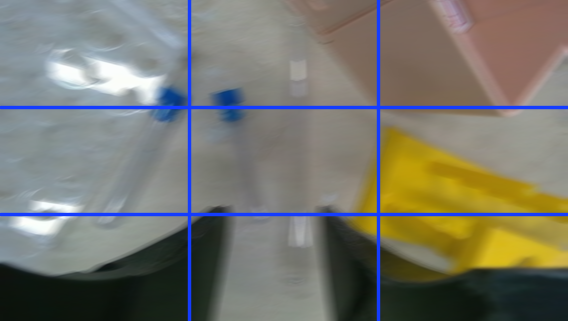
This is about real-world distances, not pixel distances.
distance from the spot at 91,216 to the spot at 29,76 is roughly 7.6 cm
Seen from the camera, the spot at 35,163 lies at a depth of 14.7 cm.
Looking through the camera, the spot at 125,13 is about 14.7 cm away.
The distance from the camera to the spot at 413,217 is 18.4 cm.
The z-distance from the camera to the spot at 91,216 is 16.0 cm.
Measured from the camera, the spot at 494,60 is 15.1 cm away.
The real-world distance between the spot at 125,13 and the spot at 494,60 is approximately 19.3 cm.
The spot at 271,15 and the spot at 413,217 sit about 15.2 cm from each other.
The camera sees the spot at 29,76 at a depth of 14.0 cm.
